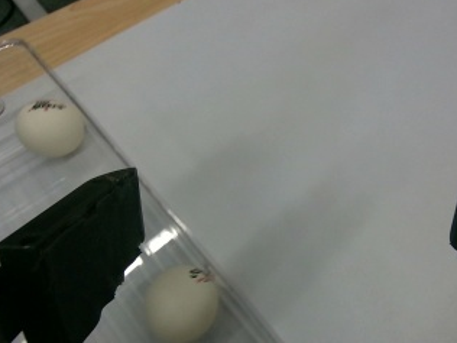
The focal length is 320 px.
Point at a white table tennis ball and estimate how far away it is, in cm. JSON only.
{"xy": [49, 123], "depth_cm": 20.4}
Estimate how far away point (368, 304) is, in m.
0.202
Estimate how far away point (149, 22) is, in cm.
30.1
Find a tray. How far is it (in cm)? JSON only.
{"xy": [15, 181], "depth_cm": 22.6}
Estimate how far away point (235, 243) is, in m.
0.215
